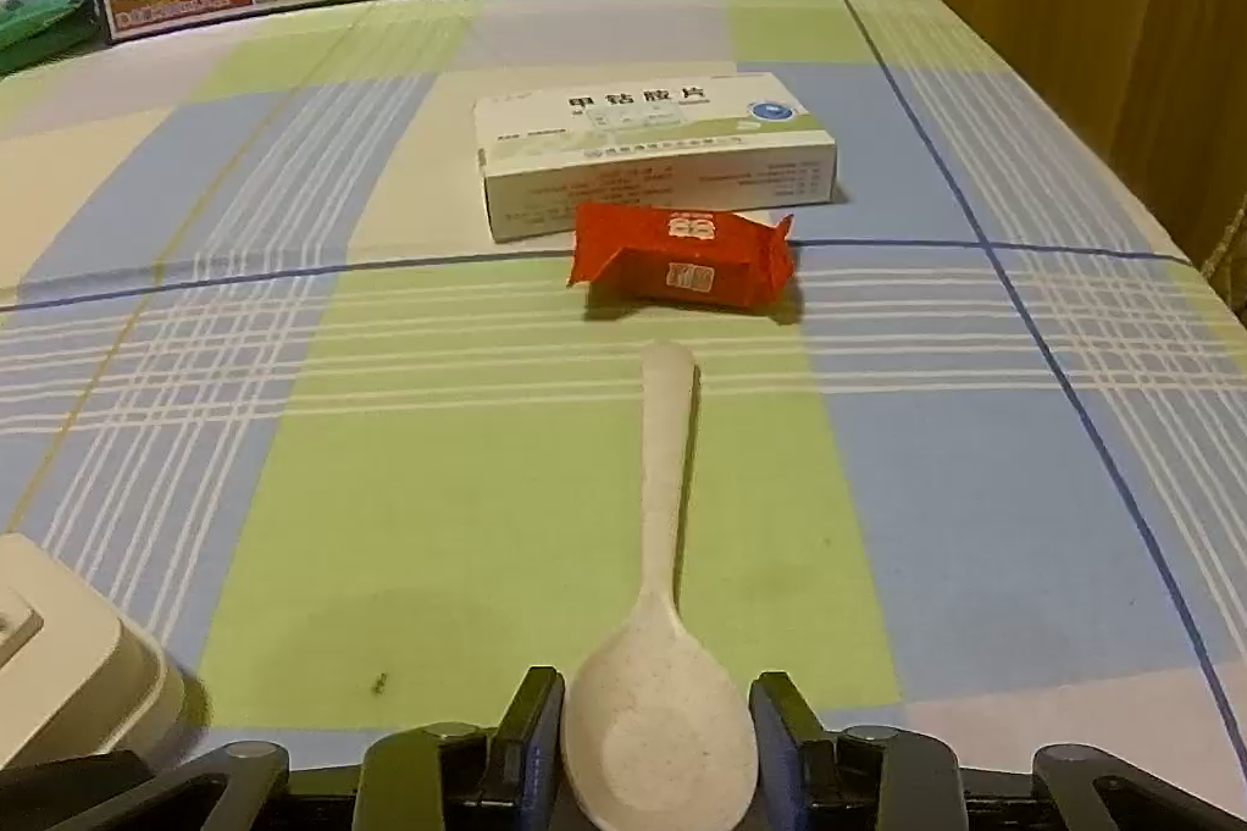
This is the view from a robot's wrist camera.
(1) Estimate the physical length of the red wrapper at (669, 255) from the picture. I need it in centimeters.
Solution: roughly 6.6 cm
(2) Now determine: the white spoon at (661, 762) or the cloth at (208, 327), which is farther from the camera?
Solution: the cloth
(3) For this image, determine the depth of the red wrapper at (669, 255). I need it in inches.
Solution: roughly 10.4 in
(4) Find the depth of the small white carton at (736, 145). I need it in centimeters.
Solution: roughly 29.7 cm
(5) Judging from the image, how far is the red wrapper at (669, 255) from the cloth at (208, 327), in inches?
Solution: roughly 6.0 in
